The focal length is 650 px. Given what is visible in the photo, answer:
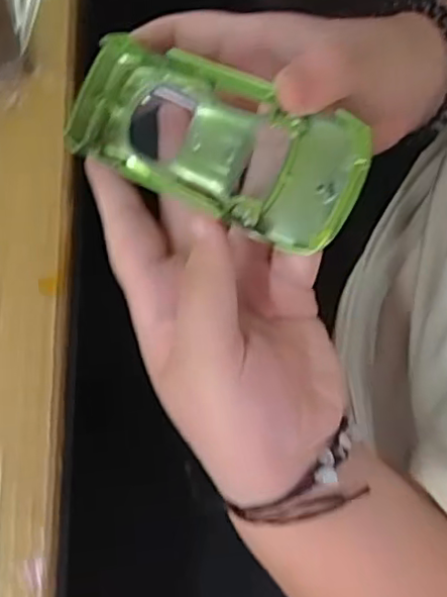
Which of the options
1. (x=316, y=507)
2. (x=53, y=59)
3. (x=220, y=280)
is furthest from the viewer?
(x=53, y=59)

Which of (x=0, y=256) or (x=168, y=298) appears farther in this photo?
(x=0, y=256)

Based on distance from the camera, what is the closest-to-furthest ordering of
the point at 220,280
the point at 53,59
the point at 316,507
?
the point at 220,280
the point at 316,507
the point at 53,59

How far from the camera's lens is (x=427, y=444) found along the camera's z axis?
0.316 m

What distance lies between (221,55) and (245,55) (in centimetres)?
1.2

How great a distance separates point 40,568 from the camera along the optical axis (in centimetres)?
26.7

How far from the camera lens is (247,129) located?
0.270 m

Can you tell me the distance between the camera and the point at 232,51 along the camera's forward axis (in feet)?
0.922

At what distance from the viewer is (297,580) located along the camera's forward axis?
0.947 ft

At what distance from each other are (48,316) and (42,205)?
5.0cm

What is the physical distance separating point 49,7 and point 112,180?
9.9cm

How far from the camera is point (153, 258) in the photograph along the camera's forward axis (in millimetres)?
264

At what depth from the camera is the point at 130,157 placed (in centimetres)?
28.0

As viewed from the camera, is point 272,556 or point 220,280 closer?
point 220,280

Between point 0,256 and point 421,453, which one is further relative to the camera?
point 421,453

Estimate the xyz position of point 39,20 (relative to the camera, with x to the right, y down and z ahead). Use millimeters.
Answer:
(-87, -131, 299)

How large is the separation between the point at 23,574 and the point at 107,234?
139mm

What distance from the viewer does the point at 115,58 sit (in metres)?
0.278

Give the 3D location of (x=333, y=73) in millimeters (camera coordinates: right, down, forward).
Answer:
(40, -83, 235)

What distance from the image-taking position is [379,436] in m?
0.362

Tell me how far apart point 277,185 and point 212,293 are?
5.0cm

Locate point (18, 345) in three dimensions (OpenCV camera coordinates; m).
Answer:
(-0.089, 0.020, 0.282)
